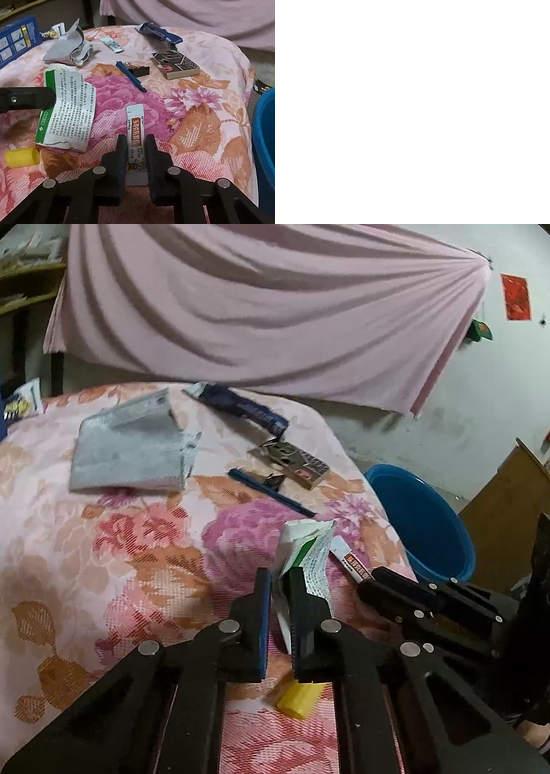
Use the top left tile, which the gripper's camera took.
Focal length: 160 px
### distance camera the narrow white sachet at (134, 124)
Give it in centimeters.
That's 13.2 centimeters.

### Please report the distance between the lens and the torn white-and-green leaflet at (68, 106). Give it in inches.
About 5.0 inches.

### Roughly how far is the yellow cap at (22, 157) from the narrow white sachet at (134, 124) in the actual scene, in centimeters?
It's about 9.5 centimeters.

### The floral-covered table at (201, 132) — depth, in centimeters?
I'd estimate 13.2 centimeters.

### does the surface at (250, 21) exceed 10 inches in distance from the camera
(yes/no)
Yes

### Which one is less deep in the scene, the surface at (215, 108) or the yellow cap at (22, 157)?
The yellow cap at (22, 157), I think.

